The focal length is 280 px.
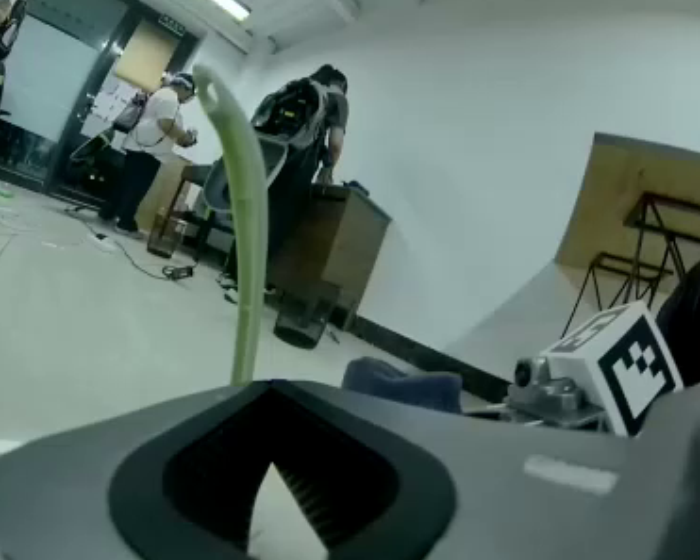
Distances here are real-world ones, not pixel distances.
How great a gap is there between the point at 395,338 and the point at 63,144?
3578 millimetres

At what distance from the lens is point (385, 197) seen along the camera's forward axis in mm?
1823

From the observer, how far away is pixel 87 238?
3.607 feet

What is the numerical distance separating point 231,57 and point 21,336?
13.031 feet

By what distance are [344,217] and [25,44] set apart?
3.69 m

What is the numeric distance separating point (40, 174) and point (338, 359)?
337.1 centimetres

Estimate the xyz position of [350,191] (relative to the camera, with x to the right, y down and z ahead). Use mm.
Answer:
(12, -433, 1385)

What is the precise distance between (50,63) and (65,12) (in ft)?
2.17

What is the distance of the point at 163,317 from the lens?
0.73 meters

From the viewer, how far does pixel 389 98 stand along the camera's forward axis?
1916mm

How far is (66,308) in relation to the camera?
0.46m

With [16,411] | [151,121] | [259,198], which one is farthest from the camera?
[151,121]

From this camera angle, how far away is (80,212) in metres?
1.72

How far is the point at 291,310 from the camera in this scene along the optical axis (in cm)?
110.8

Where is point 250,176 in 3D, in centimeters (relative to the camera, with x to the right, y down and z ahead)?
(-5.4, -5.8, 14.5)

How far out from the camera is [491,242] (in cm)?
148.0

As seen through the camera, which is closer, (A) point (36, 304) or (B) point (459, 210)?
(A) point (36, 304)

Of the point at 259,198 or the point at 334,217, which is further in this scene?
the point at 334,217

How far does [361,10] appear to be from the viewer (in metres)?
2.22

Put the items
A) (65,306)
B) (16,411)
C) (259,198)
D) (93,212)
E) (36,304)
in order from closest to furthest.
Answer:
1. (259,198)
2. (16,411)
3. (36,304)
4. (65,306)
5. (93,212)

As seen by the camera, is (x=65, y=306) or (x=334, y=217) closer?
(x=65, y=306)

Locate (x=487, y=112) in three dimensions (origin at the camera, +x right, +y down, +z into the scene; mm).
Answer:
(875, -953, 1553)

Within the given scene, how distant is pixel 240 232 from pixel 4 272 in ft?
2.71
